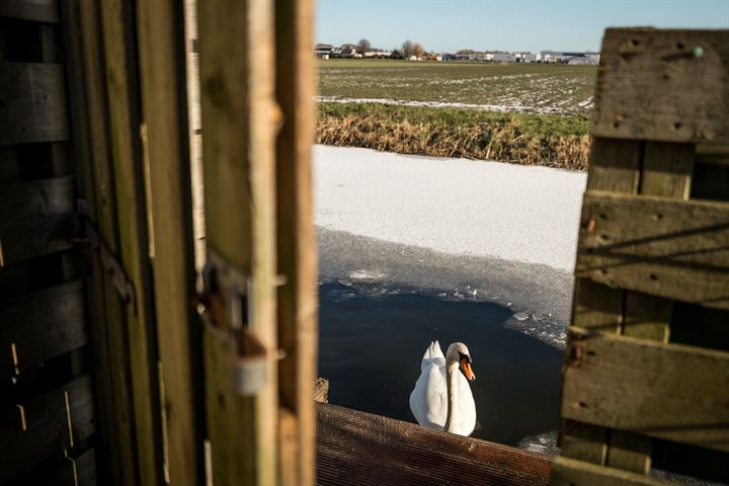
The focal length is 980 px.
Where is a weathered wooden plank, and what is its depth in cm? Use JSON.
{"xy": [597, 296], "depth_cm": 127.9}
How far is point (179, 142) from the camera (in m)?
1.222
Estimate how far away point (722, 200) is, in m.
1.266
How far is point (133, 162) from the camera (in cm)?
124.3
